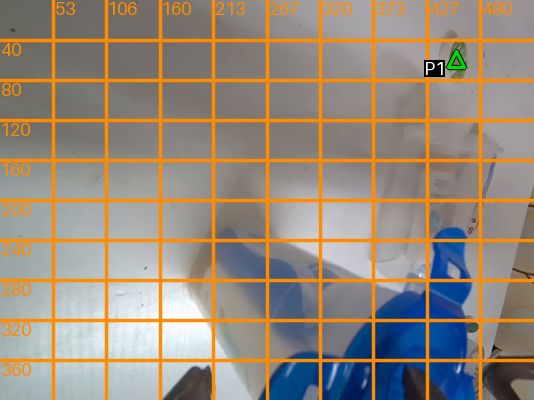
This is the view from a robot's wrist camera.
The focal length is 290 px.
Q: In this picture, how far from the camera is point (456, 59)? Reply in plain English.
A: From where the picture was taken, point (456, 59) is about 32 cm away.
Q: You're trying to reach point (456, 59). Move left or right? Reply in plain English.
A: Relative to the gripper, point (456, 59) is on the right.
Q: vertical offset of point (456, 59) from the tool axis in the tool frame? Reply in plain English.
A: Looking through the wrist camera, the vertical separation between the gripper's forward line and point (456, 59) is 9 cm up.
